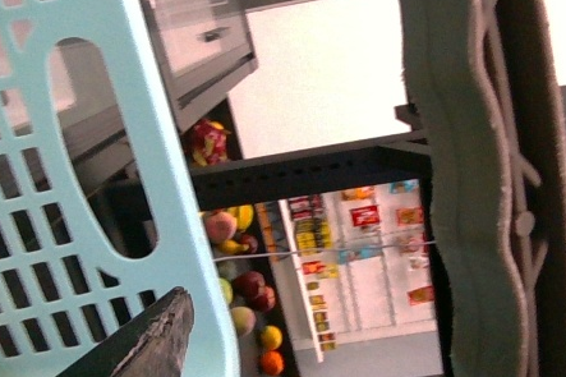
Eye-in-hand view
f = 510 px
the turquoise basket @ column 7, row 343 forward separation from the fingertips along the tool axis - 5 inches.
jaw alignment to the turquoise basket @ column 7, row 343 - 8 inches left, then 6 inches down.
